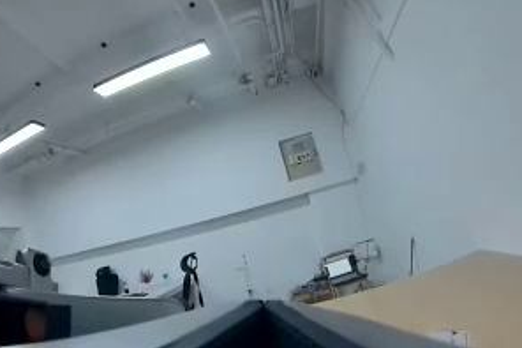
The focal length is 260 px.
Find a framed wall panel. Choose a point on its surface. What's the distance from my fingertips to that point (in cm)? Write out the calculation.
Where the fingertips would meet: pixel (246, 300), depth ≈ 10.7 cm
Framed wall panel: pixel (300, 154), depth ≈ 345.6 cm
Ahead = object depth - fingertip depth = 345.6 - 10.7 = 334.9 cm
Right of the fingertips ≈ 49.8 cm
Down from the fingertips ≈ -32.6 cm
Total distance = √(ahead² + right² + down²) = √(334.9² + 49.8² + (-32.6)²) = 340.1 cm
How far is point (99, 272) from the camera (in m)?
3.732
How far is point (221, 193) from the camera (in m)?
3.570
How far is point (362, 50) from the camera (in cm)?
206.4
